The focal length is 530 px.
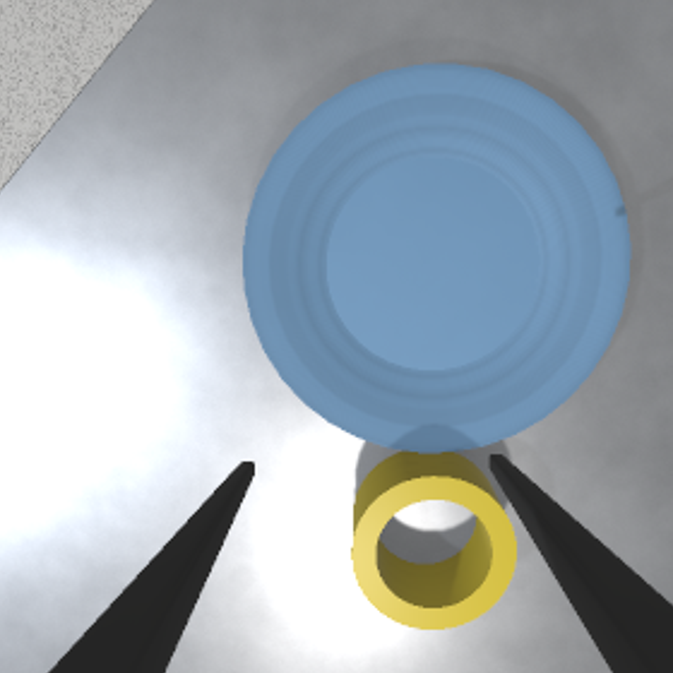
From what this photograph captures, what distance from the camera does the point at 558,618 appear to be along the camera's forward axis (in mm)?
406

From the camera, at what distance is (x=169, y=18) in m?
0.341

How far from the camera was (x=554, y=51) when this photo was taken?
0.332 m

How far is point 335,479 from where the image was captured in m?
0.394

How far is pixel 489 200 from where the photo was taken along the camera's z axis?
0.348 m

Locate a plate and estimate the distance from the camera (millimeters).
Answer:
(436, 258), 357 millimeters

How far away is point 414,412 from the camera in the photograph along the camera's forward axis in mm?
368
